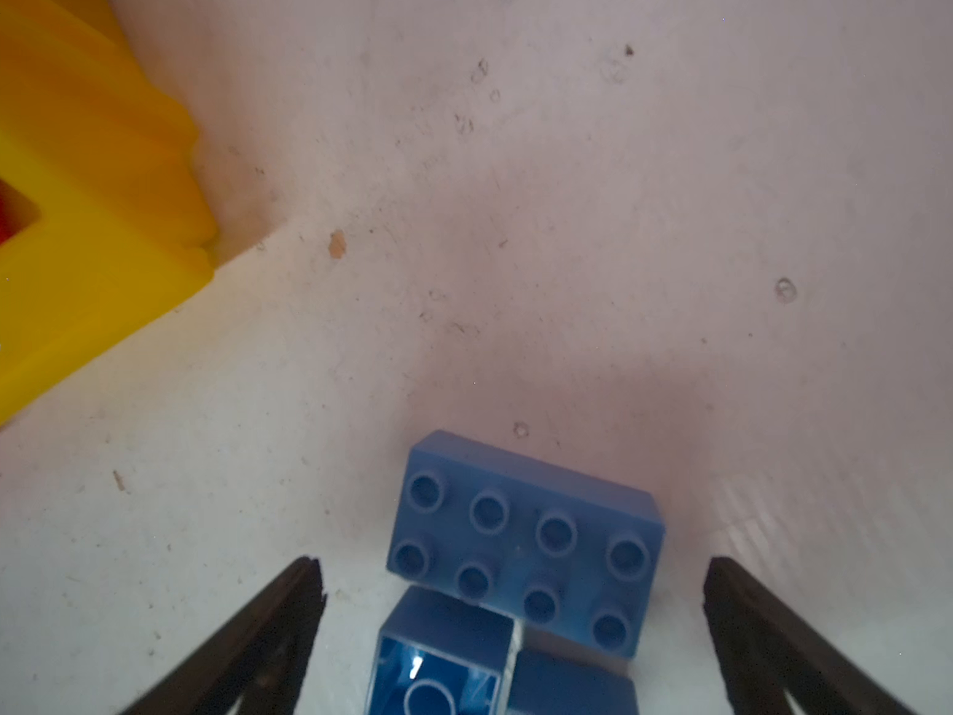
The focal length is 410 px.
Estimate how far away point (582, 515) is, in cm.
9.6
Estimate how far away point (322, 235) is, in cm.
12.7
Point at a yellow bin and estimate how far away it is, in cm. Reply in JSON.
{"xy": [54, 111], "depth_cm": 8.8}
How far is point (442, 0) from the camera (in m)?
0.120
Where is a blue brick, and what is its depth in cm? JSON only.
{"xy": [534, 539], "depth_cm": 9.8}
